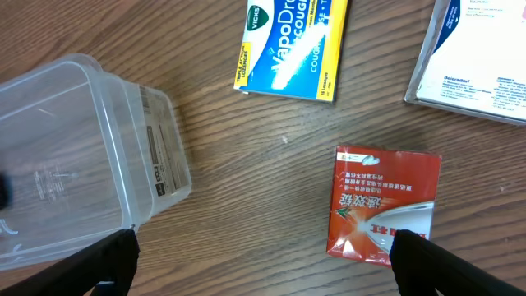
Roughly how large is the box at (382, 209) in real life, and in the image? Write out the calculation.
Physical size ≈ 8.7 cm
Edge pixels: (376, 264), (389, 150)
Size in pixels = sqrt((389 - 376)^2 + (264 - 150)^2) = 115 px
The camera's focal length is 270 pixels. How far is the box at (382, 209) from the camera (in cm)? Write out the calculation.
Distance = focal length * physical size / size in pixels = 270 * 8.7 / 115 = 20.4 cm
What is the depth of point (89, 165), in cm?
30.4
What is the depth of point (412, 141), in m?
0.213
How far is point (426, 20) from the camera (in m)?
0.205
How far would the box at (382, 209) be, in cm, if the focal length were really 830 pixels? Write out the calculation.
Distance = focal length * physical size / size in pixels = 830 * 8.7 / 115 = 62.8 cm
